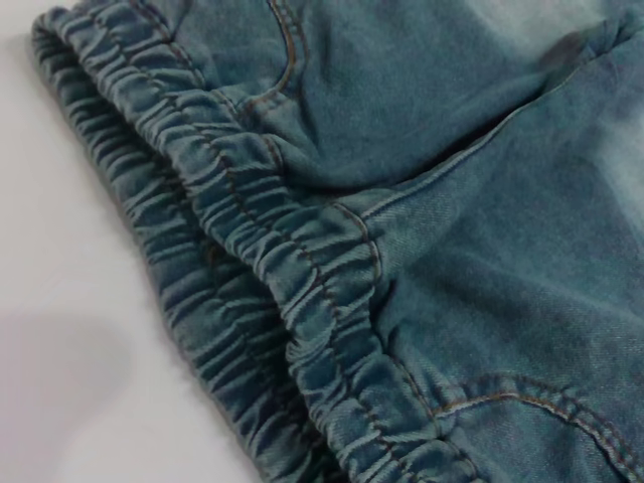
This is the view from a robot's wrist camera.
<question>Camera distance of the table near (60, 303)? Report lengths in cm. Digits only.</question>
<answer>19.2</answer>
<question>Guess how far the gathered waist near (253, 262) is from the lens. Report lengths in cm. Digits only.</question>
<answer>20.4</answer>
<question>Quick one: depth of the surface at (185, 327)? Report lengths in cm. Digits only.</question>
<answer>20.1</answer>
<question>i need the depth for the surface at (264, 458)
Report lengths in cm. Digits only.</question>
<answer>19.2</answer>
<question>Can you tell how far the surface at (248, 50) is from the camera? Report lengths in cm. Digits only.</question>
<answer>27.0</answer>
